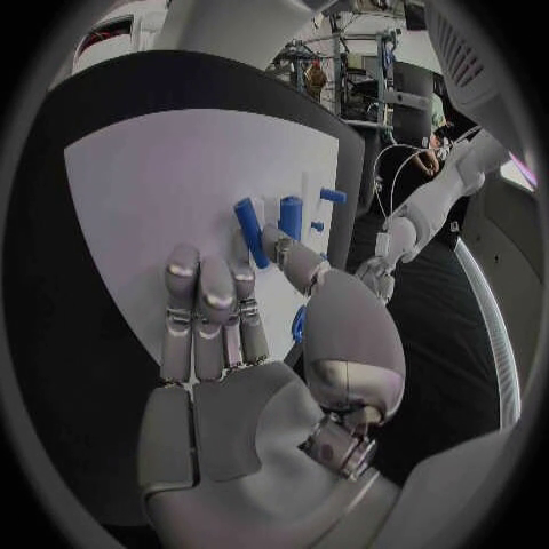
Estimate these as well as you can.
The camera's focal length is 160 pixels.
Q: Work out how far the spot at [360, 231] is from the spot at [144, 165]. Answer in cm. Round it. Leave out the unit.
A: 216
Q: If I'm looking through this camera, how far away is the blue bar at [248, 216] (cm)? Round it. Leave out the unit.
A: 12
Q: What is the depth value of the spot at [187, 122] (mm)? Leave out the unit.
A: 74
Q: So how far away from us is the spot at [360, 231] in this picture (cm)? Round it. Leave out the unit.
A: 177
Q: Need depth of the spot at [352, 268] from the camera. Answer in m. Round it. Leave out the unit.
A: 1.47
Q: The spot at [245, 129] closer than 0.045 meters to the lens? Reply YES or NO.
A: NO
